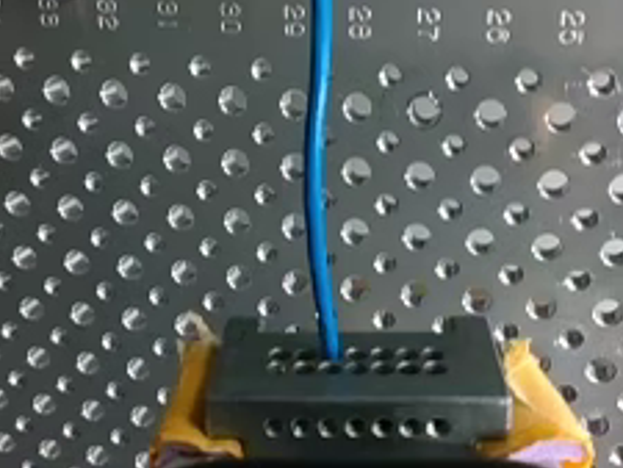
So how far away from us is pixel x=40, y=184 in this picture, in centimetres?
Estimated at 29.2 centimetres.
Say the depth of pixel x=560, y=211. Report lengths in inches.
Roughly 9.8 inches.
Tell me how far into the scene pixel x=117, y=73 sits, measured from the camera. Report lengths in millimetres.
270 millimetres.
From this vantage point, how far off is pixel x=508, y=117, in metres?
Roughly 0.244 metres.
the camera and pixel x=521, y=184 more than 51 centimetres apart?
no
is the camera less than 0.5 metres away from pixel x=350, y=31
yes
